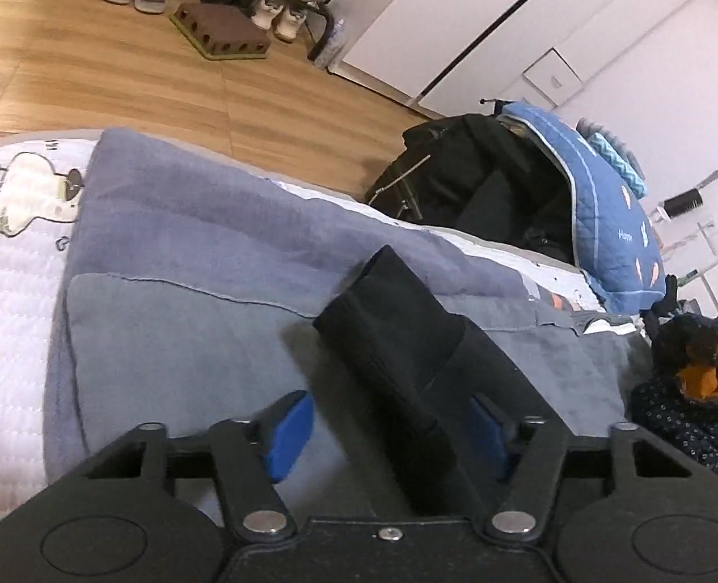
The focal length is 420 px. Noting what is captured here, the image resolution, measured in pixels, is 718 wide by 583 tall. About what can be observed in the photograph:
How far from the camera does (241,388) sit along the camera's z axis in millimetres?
163

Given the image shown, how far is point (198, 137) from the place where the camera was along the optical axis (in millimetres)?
948

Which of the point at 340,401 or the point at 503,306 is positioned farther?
the point at 503,306

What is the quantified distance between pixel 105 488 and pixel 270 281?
0.143 m

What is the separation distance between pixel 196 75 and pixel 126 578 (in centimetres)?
128.6

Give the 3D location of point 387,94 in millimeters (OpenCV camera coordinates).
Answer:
(106, -807, 1602)

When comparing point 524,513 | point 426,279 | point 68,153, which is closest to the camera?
point 524,513

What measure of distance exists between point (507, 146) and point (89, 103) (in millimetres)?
940

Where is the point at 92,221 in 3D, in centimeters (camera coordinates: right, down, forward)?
(-11.8, -3.1, 15.9)

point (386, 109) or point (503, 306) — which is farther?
point (386, 109)

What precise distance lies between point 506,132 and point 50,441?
832 millimetres

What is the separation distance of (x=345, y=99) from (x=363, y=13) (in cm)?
35.1

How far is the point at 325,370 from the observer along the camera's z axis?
0.626 ft

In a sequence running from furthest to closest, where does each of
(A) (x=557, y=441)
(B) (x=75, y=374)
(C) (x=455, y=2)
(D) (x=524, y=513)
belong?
1. (C) (x=455, y=2)
2. (B) (x=75, y=374)
3. (A) (x=557, y=441)
4. (D) (x=524, y=513)

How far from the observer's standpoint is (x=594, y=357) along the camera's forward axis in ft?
1.276

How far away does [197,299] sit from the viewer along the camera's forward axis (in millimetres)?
172

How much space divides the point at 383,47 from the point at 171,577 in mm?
1638

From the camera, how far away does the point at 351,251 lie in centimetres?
24.5

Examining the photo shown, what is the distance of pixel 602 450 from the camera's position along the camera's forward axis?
0.079 meters

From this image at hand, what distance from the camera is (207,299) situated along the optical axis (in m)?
0.175

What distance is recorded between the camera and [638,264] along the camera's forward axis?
675 millimetres

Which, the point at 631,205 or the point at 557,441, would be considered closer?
the point at 557,441

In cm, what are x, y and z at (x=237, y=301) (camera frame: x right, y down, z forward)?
(-5.4, 0.4, 18.2)
